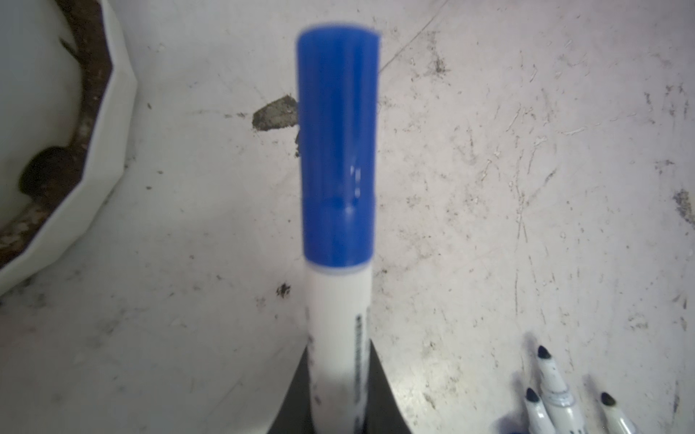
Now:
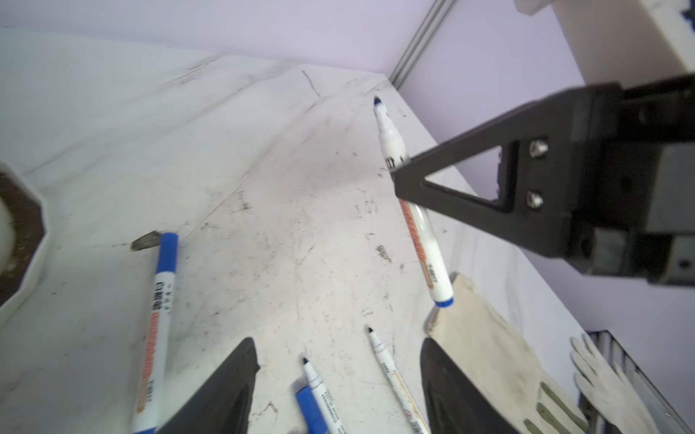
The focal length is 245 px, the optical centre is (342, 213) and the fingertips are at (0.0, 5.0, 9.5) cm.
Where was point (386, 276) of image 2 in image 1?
[684, 258]
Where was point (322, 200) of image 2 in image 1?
[581, 72]
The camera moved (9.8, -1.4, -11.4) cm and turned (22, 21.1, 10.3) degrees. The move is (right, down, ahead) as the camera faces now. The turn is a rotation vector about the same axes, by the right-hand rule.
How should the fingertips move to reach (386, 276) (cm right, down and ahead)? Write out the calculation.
In image 1: (684, 258)
Lens distortion: small
Without the rotation = (684, 258) rotated by (-22, -21.1, -10.3) degrees = (527, 290)
Shift in x = 527 − 386 = 141 px
Pixels from centre = 527 − 342 = 185 px
Depth = (focal length × move right − pixels from centre × move ahead) ÷ shift = (245 × 9.8 − 185 × (-11.4)) ÷ 141 = (2401 − (-2109)) ÷ 141 = 4510 ÷ 141 = 32.0 cm
Right of the camera ≈ 5.8 cm
Down from the camera ≈ 7.7 cm
Offset = (right, down, depth) − fingertips = (5.8, 7.7, 32.0) − (0.0, 5.0, 9.5) = (5.8, 2.7, 22.5) cm
Between the fingers? no
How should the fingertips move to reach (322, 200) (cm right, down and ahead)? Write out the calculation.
In image 1: (581, 72)
Lens distortion: small
Without the rotation = (581, 72) rotated by (-22, -21.1, -10.3) degrees = (418, 174)
Shift in x = 418 − 322 = 96 px
Pixels from centre = 418 − 342 = 76 px
Depth = (focal length × move right − pixels from centre × move ahead) ÷ shift = (245 × 9.8 − 76 × (-11.4)) ÷ 96 = (2401 − (-866.4)) ÷ 96 = 3267.4 ÷ 96 = 34.0 cm
Right of the camera = (x − centre x) × depth ÷ focal length = (322 − 342) × 34.0 ÷ 245 = -2.8 cm
Down from the camera = (y − centre y) × depth ÷ focal length = (200 − 213) × 34.0 ÷ 245 = -1.8 cm
Offset = (right, down, depth) − fingertips = (-2.8, -1.8, 34.0) − (0.0, 5.0, 9.5) = (-2.8, -6.8, 24.5) cm
Between the fingers? no
